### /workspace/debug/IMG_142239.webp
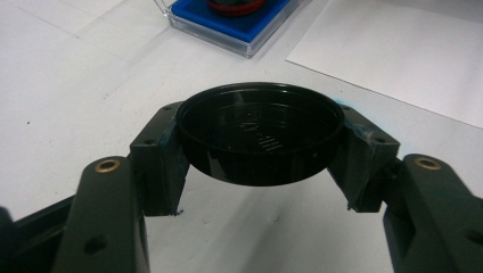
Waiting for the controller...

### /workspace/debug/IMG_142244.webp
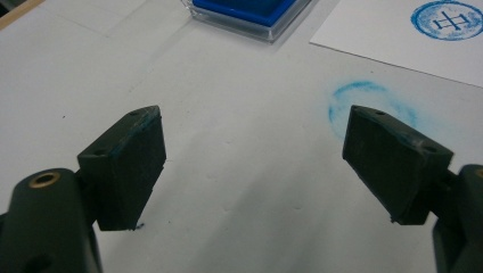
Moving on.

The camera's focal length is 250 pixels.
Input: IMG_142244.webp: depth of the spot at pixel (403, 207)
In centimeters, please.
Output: 7.4 centimetres.
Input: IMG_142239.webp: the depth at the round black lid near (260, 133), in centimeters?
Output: 10.3 centimetres.
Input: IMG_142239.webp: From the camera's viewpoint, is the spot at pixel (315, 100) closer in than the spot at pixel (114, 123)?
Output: Yes.
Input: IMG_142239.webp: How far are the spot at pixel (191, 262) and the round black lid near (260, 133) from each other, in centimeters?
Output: 7.4 centimetres.
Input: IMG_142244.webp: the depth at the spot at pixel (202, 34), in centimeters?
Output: 20.9 centimetres.
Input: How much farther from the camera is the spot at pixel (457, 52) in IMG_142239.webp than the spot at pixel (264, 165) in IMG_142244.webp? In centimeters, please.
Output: 4.4 centimetres.
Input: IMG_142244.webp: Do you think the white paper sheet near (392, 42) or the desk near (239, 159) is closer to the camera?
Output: The desk.
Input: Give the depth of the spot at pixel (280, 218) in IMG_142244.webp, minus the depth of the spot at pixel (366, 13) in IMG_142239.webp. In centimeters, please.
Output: -9.1 centimetres.
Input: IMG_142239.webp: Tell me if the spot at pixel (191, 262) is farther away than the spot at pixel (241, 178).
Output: Yes.
